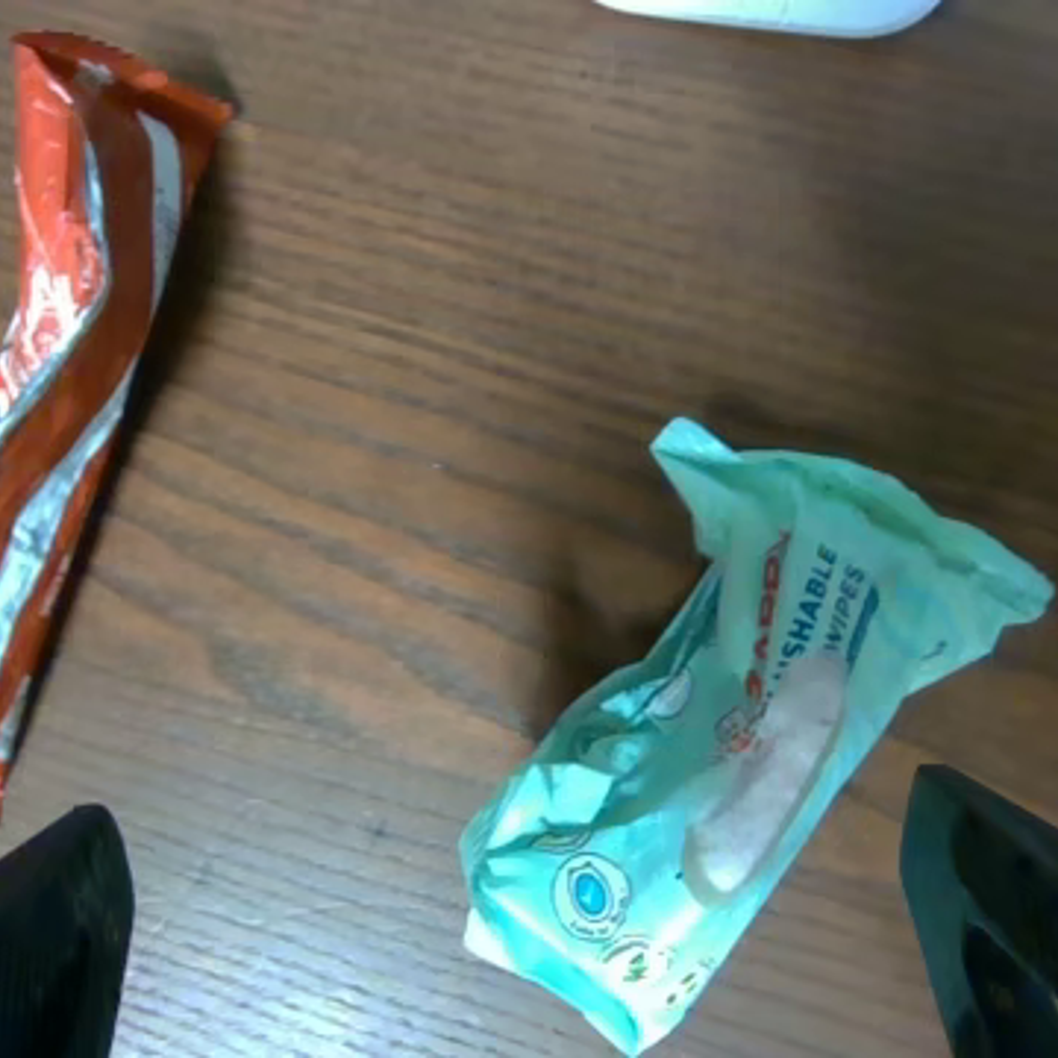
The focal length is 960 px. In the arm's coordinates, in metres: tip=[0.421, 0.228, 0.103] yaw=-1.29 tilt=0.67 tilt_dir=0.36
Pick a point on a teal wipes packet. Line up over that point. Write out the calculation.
Teal wipes packet: at (630, 847)
Where the gripper would land: (512, 828)
Offset right in the image ≈ 0.020 m
Offset up in the image ≈ -0.003 m
Image right, in the arm's axes = (cos(yaw), sin(yaw)) = (cos(-1.29), sin(-1.29)) = (0.277, -0.961)
Image up, in the arm's axes = (-sin(yaw), cos(yaw)) = (0.961, 0.277)
Move = offset right × image right + offset up × image up = 0.020 × (0.277, -0.961) + (-0.003) × (0.961, 0.277) = (0.003, -0.020) m
New position = tip + move = (0.421, 0.228) + (0.003, -0.020) = (0.424, 0.208) m
Distance to move = √(0.003² + (-0.020)²) = 0.02022 m
Lined up already (within 0.02 m)? 0.02022 ≥ 0.02, so no
